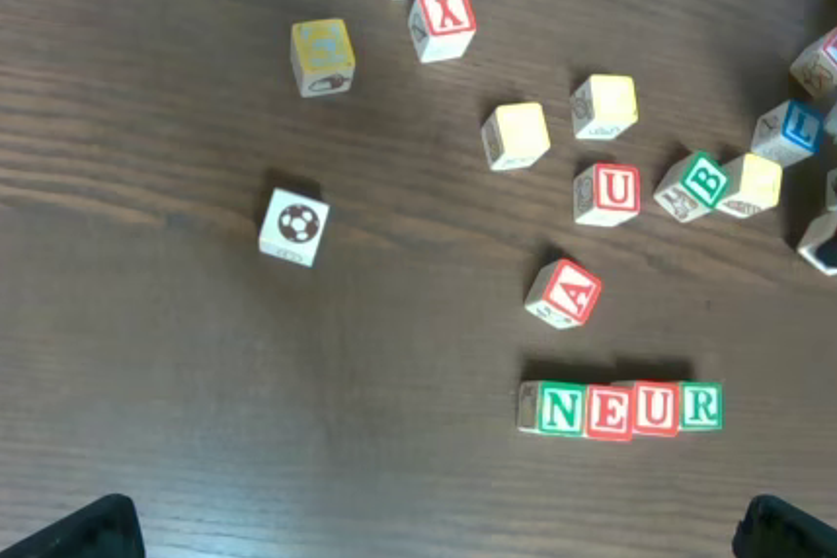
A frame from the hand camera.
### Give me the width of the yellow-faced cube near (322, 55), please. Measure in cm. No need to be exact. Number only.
3

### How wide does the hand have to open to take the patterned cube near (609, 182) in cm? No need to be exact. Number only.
4

